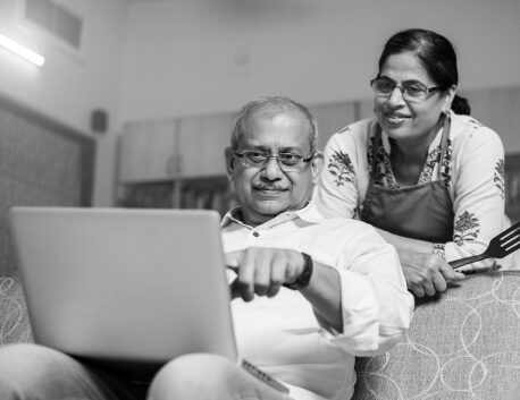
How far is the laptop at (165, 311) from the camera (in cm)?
104.4
